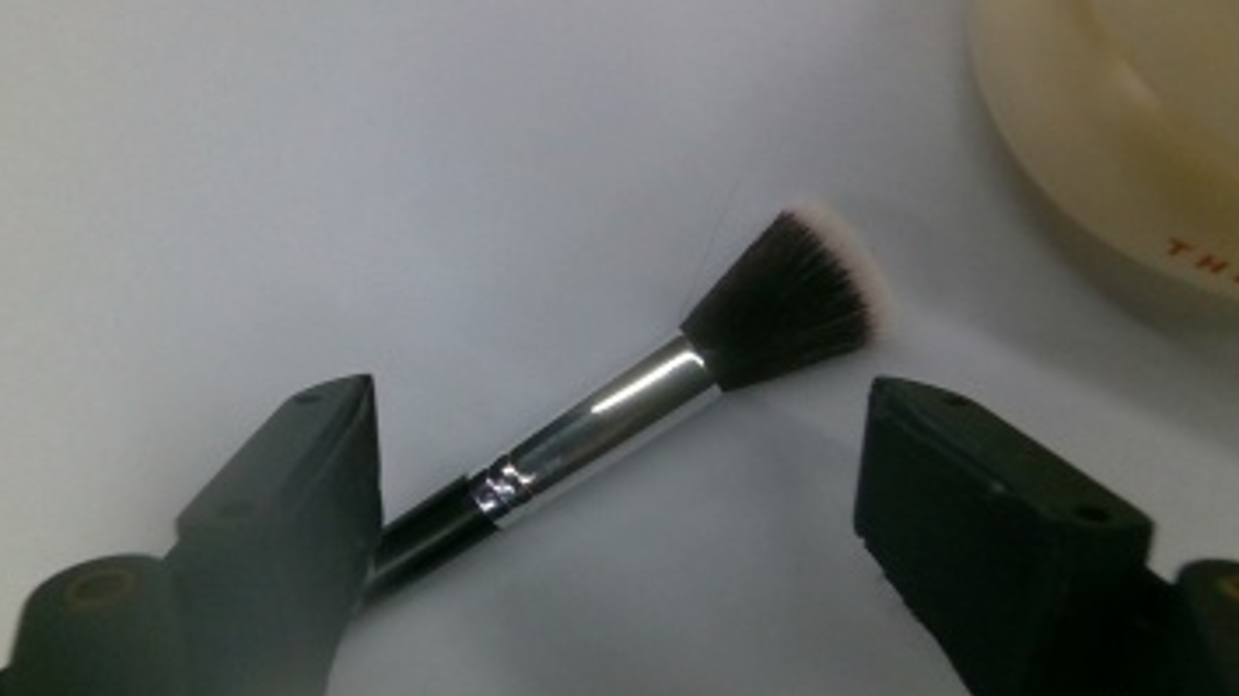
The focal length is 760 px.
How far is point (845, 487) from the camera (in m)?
0.13
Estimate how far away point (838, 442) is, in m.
0.13
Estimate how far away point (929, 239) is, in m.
0.13
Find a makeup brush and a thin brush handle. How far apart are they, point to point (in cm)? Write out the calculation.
Makeup brush: at (792, 313), depth ~ 12.2 cm
Thin brush handle: at (663, 386), depth ~ 12.8 cm
Difference in the image plane ~ 2.3 cm
Depth difference = 12.8 - 12.2 = 0.6 cm
Total distance = sqrt(difference in the image plane**2 + depth difference**2) = sqrt(2.3**2 + 0.6**2) = 2.4 cm
